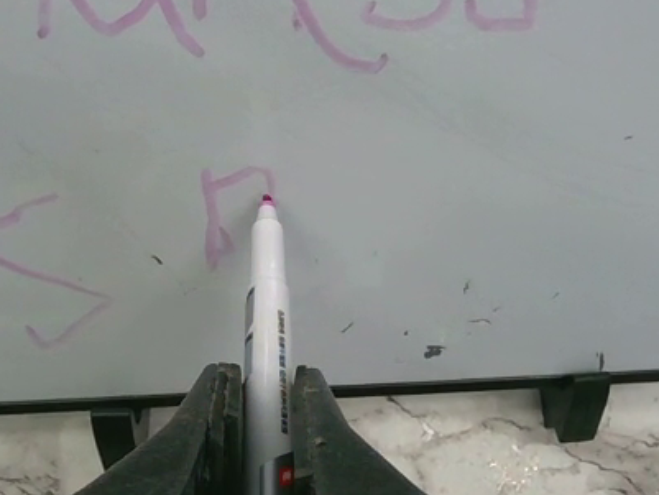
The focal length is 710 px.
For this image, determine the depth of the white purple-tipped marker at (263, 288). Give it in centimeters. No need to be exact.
16 centimeters
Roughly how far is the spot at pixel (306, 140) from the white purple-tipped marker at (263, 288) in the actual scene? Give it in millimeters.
45 millimeters
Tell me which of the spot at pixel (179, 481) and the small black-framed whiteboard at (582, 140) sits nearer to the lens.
the spot at pixel (179, 481)
